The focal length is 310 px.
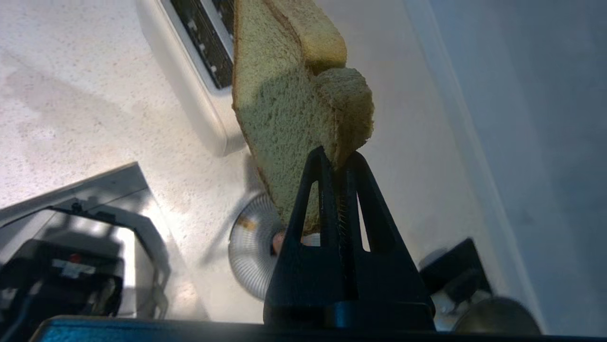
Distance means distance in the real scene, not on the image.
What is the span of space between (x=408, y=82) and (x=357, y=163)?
588 millimetres

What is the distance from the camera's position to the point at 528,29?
1.604ft

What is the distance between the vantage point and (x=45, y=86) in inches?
16.40

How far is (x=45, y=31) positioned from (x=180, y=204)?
30.0 cm

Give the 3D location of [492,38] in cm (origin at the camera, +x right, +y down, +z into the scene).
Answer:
(33.1, -23.6, 53.9)

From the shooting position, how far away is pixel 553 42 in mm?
466

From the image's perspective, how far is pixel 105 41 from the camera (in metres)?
0.445

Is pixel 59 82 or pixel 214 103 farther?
pixel 59 82

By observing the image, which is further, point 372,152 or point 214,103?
point 372,152

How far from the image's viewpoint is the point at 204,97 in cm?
33.2

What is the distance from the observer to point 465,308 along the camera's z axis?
0.501m

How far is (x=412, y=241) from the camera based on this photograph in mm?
612

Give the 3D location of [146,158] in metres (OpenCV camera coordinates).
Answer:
(-0.236, -0.020, 0.454)

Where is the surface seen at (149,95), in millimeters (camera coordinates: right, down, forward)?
(-235, -116, 461)

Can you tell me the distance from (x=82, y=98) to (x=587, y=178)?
78.6 cm

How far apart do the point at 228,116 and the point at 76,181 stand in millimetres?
256

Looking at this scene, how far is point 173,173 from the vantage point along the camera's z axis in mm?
467

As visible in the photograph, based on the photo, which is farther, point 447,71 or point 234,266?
point 447,71

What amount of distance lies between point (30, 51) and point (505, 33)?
725 millimetres

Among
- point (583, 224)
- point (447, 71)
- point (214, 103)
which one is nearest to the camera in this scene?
point (214, 103)

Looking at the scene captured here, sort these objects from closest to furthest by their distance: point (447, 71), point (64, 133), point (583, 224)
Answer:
point (64, 133), point (583, 224), point (447, 71)

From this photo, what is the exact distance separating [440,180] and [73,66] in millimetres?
671

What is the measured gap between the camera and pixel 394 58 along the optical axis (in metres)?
0.625
